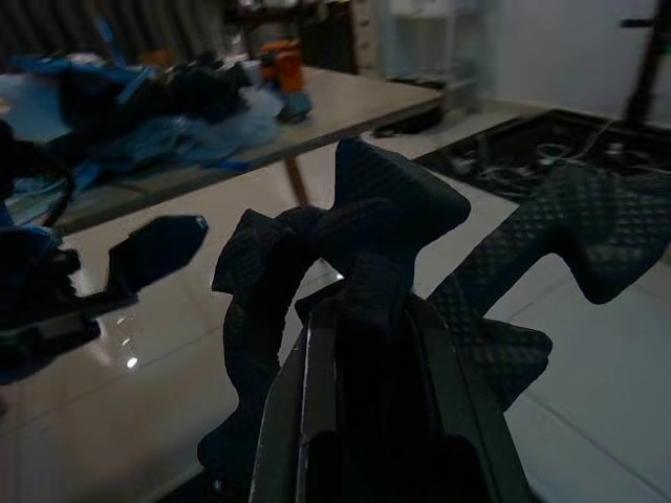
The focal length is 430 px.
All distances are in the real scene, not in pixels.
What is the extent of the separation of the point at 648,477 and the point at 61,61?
3.935 ft

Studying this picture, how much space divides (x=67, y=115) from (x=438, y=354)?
72.7 cm

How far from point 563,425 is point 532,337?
3.067 ft

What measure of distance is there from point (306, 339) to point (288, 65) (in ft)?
2.899

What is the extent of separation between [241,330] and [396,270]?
57mm

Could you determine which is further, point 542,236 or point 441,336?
point 542,236

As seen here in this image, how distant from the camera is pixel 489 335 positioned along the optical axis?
0.106 m

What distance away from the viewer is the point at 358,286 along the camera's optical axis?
8.7 cm

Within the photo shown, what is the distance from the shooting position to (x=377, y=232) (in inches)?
4.25

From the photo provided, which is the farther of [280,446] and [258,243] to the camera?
[258,243]

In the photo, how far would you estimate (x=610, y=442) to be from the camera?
0.831 meters

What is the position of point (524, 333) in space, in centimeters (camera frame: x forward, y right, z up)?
(10.8, 4.7, -2.2)

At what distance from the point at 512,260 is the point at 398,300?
0.148ft

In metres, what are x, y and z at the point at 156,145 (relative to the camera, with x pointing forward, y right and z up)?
(0.605, -0.258, 0.146)

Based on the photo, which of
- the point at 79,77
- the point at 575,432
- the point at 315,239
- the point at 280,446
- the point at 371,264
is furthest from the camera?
the point at 575,432

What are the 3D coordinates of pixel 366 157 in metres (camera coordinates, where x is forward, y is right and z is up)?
(0.113, 0.008, 0.024)

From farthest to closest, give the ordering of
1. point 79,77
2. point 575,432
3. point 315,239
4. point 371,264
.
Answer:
point 575,432 → point 79,77 → point 315,239 → point 371,264

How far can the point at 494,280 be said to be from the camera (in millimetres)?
114

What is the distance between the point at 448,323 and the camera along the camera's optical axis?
4.21 inches

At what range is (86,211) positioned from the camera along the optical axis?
548mm

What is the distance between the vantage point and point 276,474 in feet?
0.209

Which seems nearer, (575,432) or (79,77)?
(79,77)

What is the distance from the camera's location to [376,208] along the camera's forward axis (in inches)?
4.25
